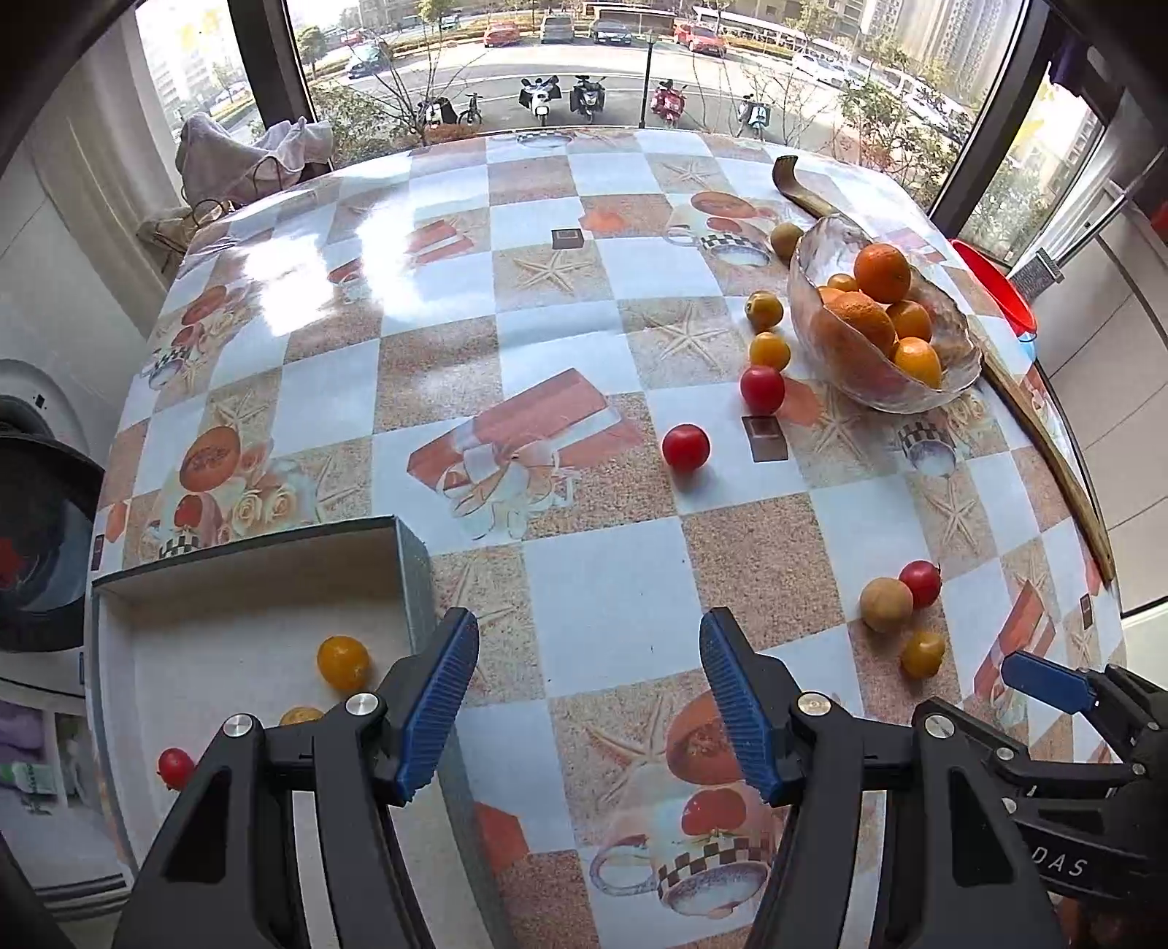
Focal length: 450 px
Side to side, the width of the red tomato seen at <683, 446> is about 2.1 cm.
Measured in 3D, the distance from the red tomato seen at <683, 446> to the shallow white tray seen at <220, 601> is 22.9 cm.
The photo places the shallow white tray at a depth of 15.9 cm.
